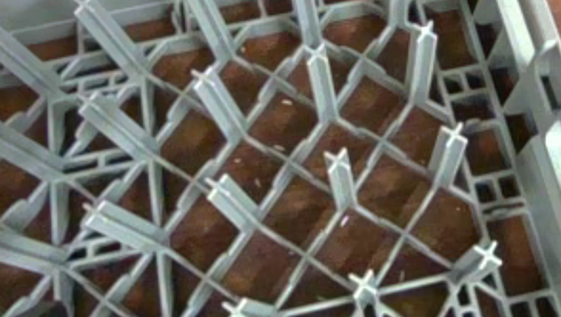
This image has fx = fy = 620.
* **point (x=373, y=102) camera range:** 37 centimetres
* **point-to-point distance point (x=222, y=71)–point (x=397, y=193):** 13 centimetres
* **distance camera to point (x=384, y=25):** 38 centimetres
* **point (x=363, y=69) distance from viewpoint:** 37 centimetres
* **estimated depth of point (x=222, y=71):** 39 centimetres
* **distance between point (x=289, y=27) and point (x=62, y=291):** 20 centimetres
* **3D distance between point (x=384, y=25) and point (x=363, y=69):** 4 centimetres
